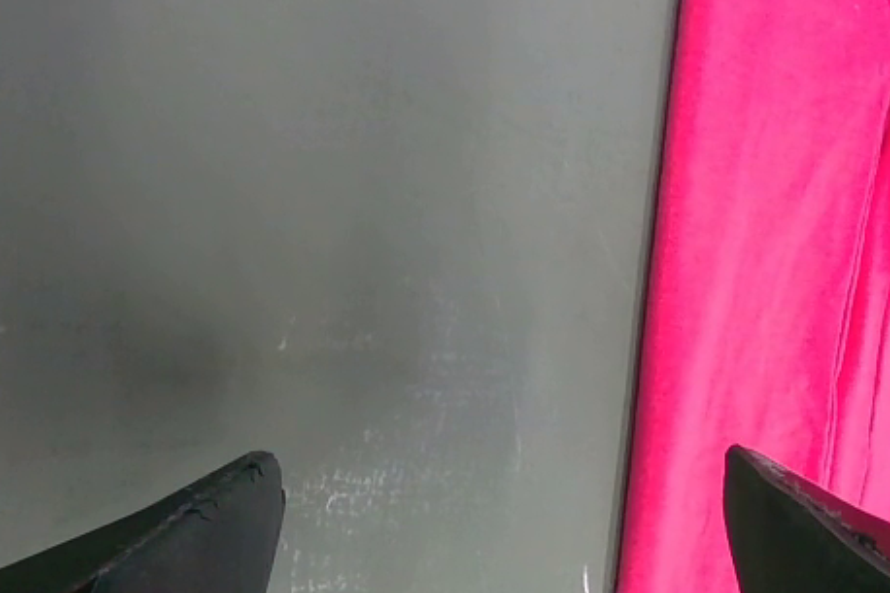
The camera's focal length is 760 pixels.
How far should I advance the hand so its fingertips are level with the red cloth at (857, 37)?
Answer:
17.5 centimetres
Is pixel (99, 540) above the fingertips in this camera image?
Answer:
no
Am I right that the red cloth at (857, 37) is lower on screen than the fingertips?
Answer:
no
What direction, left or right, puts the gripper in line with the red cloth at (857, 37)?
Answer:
right
